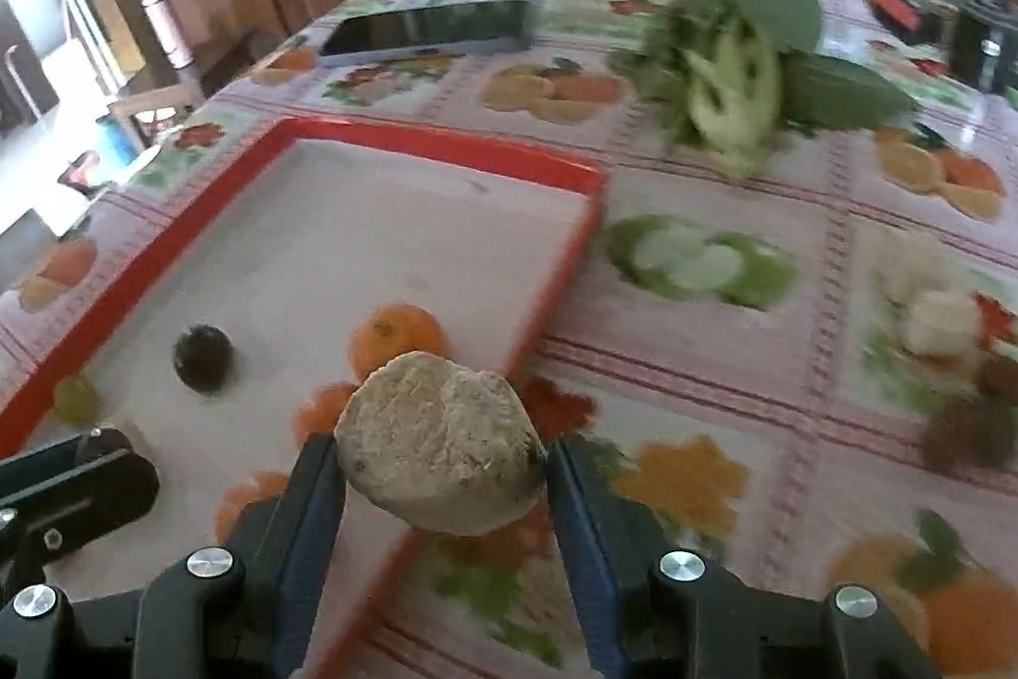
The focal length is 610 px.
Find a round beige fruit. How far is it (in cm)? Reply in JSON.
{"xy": [440, 457], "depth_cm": 11.0}
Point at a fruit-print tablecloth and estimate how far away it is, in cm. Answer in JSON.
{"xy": [886, 524], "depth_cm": 14.8}
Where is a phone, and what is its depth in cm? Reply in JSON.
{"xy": [435, 29], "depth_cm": 42.7}
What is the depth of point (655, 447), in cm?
19.1
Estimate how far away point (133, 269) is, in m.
0.284
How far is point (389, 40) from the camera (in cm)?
42.9
